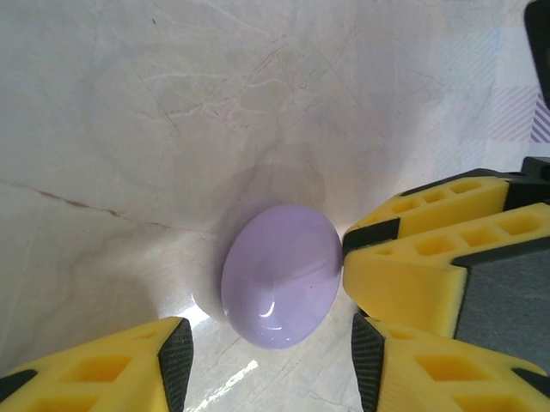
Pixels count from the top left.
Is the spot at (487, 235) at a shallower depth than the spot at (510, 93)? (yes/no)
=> yes
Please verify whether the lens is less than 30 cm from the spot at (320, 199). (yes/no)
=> yes
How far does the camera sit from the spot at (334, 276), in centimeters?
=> 12.0 cm
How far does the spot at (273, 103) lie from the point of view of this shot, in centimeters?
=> 11.3 cm
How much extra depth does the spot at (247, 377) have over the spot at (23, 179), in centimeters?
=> 6.1 cm
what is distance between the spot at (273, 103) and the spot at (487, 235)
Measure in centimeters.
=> 7.7 cm
